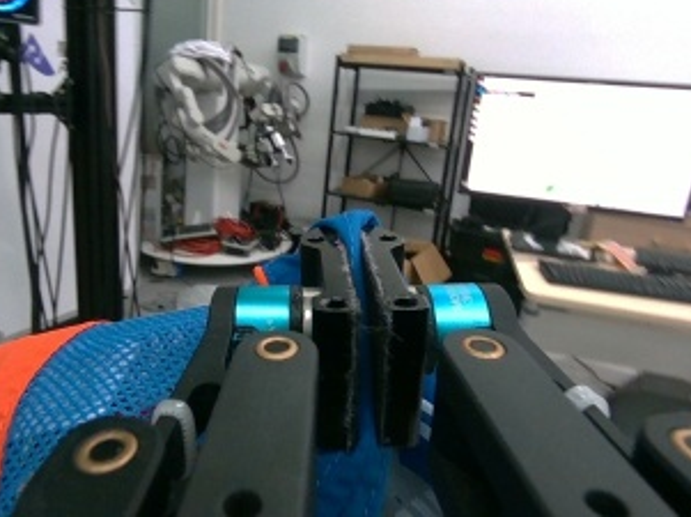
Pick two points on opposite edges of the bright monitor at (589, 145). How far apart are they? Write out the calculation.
Physical size ~ 34.7 cm
Edges: (583, 204), (597, 81)
Size in pixels = sqrt((597 - 583)**2 + (204 - 81)**2) = 124 px
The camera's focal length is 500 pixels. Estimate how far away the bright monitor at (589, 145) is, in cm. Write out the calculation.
Distance from the camera = focal length * physical size / size in pixels = 500 * 34.7 / 124 = 139.9 cm
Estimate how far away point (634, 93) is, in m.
1.36
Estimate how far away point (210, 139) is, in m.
2.64
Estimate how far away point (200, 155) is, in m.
2.81
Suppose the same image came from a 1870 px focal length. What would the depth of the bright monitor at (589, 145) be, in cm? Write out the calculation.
Distance from the camera = focal length * physical size / size in pixels = 1870 * 34.7 / 124 = 523.3 cm
